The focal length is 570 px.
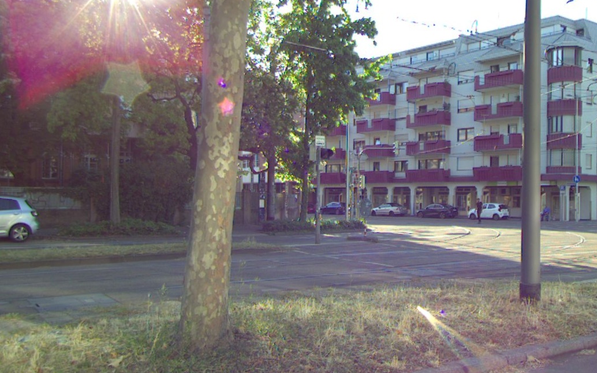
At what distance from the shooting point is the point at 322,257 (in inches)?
559

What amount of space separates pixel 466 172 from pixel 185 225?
5304 cm

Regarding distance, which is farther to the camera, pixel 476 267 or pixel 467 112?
pixel 467 112

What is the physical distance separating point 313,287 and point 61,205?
2054 centimetres

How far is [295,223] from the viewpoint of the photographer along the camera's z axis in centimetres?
2671

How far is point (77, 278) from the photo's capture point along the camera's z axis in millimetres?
10443

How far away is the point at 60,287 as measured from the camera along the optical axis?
9.53m

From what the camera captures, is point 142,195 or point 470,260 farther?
point 142,195

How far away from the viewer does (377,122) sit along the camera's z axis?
203 feet

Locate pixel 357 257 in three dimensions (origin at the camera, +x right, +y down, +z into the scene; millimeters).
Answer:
(1473, 1701, 13993)

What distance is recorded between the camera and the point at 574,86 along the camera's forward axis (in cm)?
4774

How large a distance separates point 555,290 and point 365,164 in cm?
5848

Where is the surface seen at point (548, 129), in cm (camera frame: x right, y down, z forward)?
(2161, -473, 4812)

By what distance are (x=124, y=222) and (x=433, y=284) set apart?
16.7 meters

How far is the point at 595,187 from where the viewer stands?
5088 cm

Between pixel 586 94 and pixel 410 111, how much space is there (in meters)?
17.5

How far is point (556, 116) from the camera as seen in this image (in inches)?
1883

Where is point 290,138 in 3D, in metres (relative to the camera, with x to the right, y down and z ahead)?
(-0.43, -2.49, 31.07)

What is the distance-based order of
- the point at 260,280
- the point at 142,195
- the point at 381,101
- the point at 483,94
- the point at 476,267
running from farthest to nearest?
the point at 381,101 → the point at 483,94 → the point at 142,195 → the point at 476,267 → the point at 260,280

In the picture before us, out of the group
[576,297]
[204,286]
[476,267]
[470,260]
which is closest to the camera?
[576,297]

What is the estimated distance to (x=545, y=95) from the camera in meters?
48.6

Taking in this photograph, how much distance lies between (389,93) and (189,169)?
59211mm

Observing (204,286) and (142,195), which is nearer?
(204,286)
